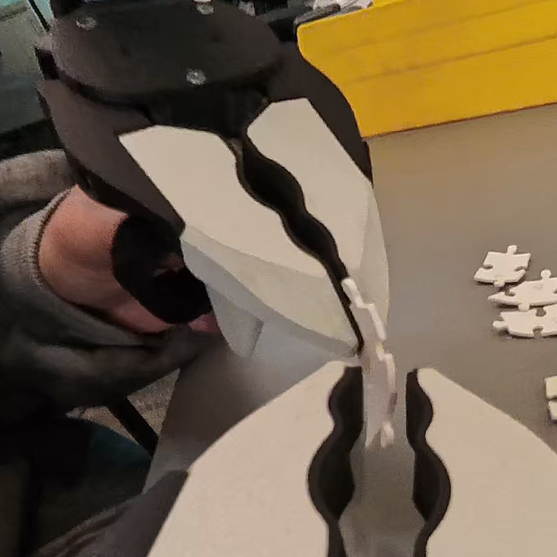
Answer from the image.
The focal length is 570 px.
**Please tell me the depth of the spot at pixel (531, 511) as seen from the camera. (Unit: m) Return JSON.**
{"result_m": 0.075}

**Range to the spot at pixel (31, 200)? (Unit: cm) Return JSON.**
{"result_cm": 31.6}

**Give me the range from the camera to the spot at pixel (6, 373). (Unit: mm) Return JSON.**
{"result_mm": 352}

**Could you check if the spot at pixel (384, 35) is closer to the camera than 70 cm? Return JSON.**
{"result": true}

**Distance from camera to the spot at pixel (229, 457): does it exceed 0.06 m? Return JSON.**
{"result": true}

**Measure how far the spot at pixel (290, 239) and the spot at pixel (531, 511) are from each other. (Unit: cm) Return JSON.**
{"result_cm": 10.6}

